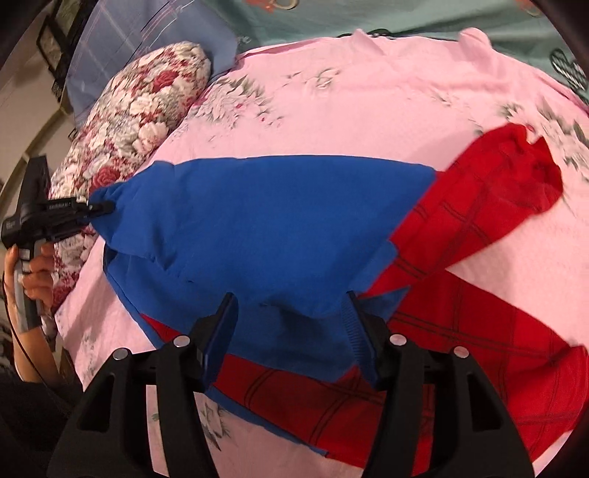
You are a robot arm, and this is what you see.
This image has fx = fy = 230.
Of the two, the spot at pixel (123, 177) and the blue-and-red pants at pixel (280, 228), the one nearest the camera is the blue-and-red pants at pixel (280, 228).
The z-distance from the camera to the spot at pixel (137, 350) is 17cm.
The vector from the blue-and-red pants at pixel (280, 228) to the spot at pixel (123, 177) has a length of 42cm.
Measured from the camera, the spot at pixel (378, 188) is 15cm away.
The estimated depth of the spot at pixel (299, 109) from the camera is 28cm.
